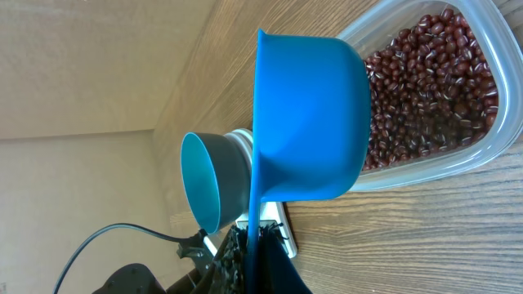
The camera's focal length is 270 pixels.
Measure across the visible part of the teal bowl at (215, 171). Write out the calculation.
Actual size ≈ 13.4 cm
Opposite edges: (208, 134), (224, 225)
Apparent size = √((224 − 208)² + (225 − 134)²) = 92 px
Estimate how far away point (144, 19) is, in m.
0.511
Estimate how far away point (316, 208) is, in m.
0.352
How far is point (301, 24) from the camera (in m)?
0.330
